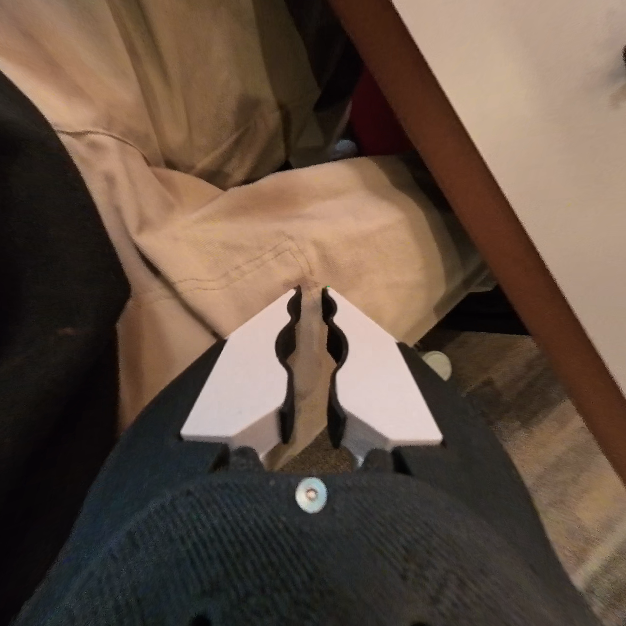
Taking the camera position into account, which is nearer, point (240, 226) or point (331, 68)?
point (240, 226)

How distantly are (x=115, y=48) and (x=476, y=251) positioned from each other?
26.3 centimetres

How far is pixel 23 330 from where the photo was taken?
8.1 centimetres

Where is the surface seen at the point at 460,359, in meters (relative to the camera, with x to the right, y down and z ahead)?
(0.484, 0.153, 0.864)

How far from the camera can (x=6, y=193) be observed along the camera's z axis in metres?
0.08

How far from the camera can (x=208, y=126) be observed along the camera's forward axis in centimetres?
21.0

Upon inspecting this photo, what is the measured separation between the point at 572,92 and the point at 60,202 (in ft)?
0.78

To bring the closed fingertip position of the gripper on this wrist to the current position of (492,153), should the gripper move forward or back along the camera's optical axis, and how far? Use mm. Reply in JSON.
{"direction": "back", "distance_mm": 25}

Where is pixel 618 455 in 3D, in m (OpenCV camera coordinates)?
(0.186, 0.087, 0.160)

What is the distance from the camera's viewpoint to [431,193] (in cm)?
18.3

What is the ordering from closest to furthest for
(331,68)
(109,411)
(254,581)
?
(254,581), (109,411), (331,68)

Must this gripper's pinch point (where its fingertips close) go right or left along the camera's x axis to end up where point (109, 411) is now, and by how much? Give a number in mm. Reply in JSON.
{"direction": "left", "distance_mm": 88}

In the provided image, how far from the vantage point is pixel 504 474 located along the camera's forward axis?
5.7cm

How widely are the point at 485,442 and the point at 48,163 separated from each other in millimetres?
155

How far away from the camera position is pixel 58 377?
8.4 centimetres

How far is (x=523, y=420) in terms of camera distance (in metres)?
0.89

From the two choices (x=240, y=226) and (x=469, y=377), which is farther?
(x=469, y=377)

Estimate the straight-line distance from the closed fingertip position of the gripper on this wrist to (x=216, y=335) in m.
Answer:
0.06

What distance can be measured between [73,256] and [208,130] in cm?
17.6

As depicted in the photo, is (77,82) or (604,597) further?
(604,597)

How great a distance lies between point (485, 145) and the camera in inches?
5.00

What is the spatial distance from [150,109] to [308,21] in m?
0.17

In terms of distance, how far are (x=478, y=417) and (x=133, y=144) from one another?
0.21 metres

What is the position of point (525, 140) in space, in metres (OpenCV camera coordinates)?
(0.106, -0.086, 0.131)

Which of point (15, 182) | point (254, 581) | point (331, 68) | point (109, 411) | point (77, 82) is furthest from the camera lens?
point (331, 68)

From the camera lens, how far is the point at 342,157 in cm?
74.8

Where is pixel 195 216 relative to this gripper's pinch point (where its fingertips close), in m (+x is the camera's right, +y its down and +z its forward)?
(-0.074, -0.046, 0.013)
